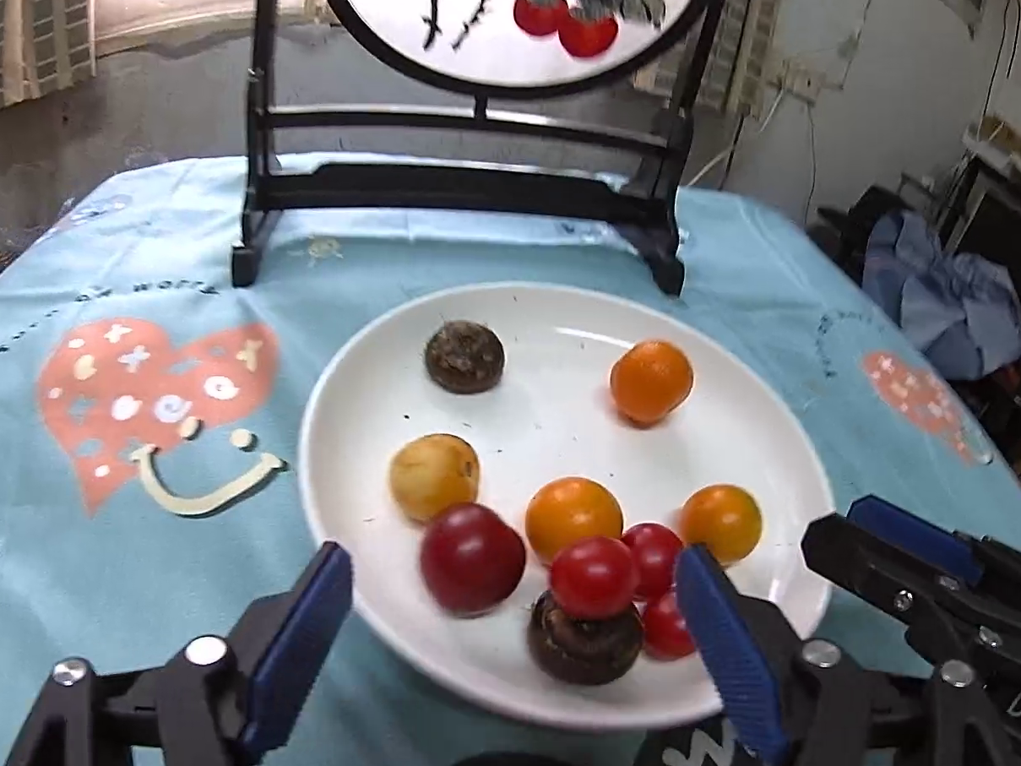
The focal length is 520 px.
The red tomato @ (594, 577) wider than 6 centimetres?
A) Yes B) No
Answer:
B
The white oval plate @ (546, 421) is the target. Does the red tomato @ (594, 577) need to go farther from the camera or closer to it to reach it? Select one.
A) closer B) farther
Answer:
B
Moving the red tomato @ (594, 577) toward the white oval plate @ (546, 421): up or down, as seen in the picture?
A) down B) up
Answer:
B
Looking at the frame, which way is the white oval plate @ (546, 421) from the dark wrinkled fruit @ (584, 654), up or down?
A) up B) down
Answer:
A
